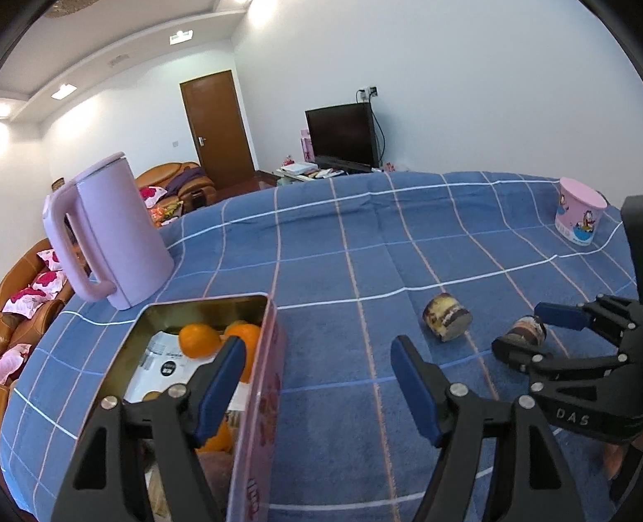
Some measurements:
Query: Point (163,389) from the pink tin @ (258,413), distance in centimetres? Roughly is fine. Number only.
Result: 12
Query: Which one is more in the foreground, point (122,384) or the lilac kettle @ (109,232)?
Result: point (122,384)
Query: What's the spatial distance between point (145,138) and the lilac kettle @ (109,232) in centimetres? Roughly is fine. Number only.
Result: 400
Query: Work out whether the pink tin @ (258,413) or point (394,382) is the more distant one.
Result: point (394,382)
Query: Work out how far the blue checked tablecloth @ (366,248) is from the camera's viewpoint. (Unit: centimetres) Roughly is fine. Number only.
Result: 31
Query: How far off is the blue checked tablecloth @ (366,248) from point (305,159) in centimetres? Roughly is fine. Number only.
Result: 223
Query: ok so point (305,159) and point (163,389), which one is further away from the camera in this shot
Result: point (305,159)
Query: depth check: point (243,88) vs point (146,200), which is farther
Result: point (243,88)
